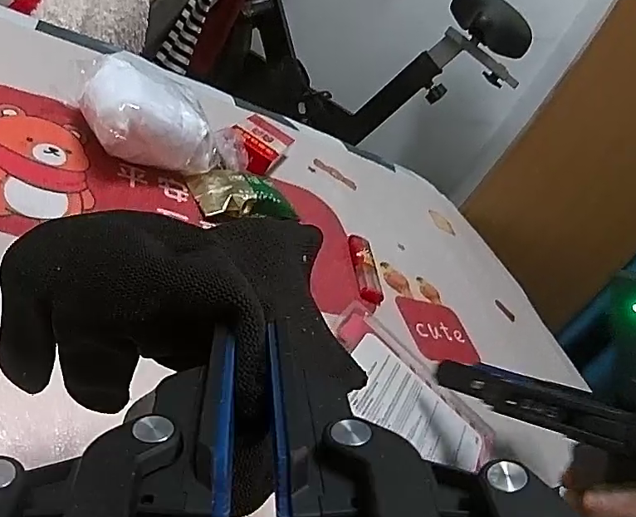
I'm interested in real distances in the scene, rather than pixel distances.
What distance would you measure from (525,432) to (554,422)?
203 mm

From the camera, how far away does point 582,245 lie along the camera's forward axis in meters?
0.81

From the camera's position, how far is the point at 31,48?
43.2 centimetres

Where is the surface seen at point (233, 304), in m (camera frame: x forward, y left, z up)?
(0.108, 0.018, -0.010)

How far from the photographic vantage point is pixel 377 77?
1.39 meters

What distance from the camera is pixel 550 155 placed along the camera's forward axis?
0.78m

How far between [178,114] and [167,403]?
33.7 centimetres

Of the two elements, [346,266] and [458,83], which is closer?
[346,266]

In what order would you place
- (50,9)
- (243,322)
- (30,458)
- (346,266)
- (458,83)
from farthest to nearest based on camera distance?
(458,83), (50,9), (346,266), (30,458), (243,322)

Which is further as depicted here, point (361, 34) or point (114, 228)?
point (361, 34)

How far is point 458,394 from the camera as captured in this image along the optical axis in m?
0.43

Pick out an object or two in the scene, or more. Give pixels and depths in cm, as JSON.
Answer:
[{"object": "white crumpled bag", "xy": [140, 121], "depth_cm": 35.1}, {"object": "black knit glove", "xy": [136, 304], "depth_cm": 11.0}, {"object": "exercise bike", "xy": [394, 93], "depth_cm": 113.2}]

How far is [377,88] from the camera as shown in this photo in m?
1.40

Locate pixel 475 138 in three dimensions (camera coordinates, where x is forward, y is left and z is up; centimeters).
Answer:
(136.1, -44.8, 32.4)

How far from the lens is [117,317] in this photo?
111mm

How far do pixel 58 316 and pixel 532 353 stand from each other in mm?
577

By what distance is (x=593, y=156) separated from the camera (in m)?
0.75

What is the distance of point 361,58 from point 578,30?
638 millimetres
